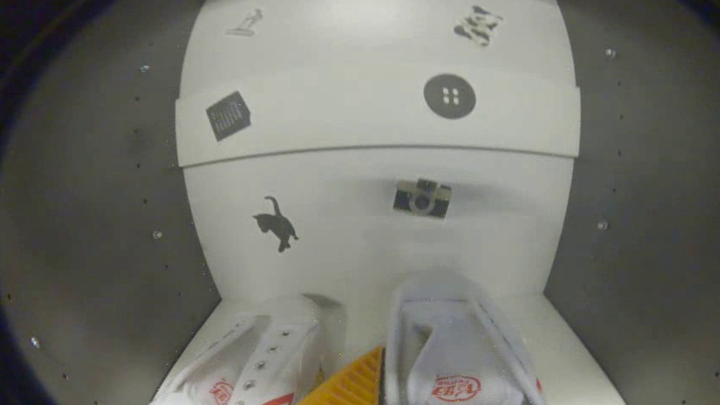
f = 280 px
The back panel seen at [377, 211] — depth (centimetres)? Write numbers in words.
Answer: twenty-two centimetres
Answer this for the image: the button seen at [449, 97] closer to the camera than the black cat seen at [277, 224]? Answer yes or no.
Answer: yes
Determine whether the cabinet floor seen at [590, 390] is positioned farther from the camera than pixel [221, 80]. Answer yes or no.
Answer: no
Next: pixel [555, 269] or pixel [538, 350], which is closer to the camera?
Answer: pixel [538, 350]
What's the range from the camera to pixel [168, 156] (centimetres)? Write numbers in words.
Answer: twenty centimetres
